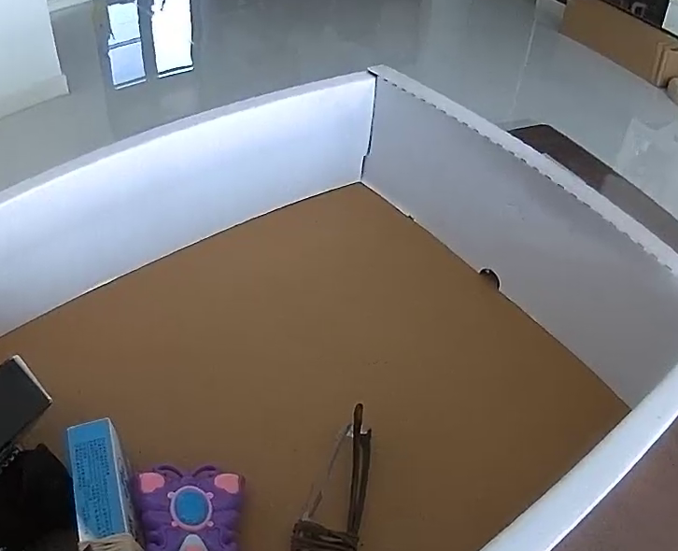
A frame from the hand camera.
Between the spot at pixel <331, 378> and the spot at pixel <578, 127>, which is further from where the shot was taken?

spot at pixel <578, 127>

Who is nearer to the camera, the spot at pixel <565, 395> or the spot at pixel <643, 65>?

spot at pixel <565, 395>

camera to the spot at pixel <600, 276> distance pls
Use mm. Number only.

295

What's the range from the camera to the spot at pixel <255, 416> in mm? Number only.

288

From the camera, how far is the spot at pixel <629, 21> in mm? Number only.

2214

